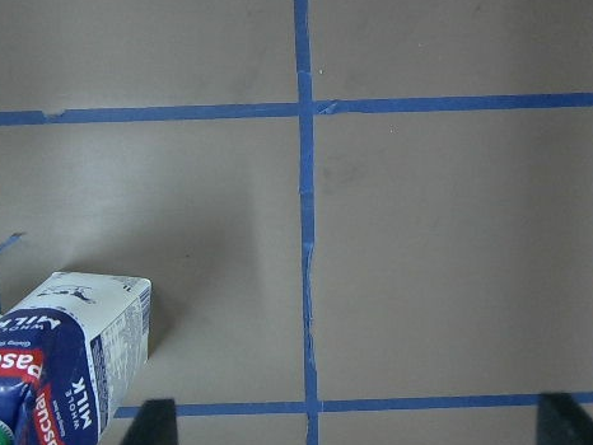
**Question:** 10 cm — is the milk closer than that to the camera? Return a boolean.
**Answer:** false

